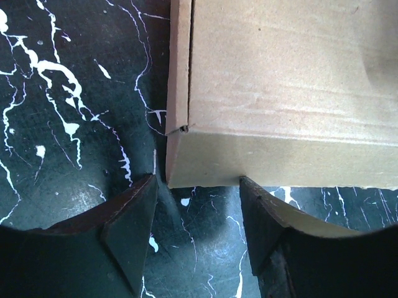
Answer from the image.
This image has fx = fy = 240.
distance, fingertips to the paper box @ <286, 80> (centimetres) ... 7.6
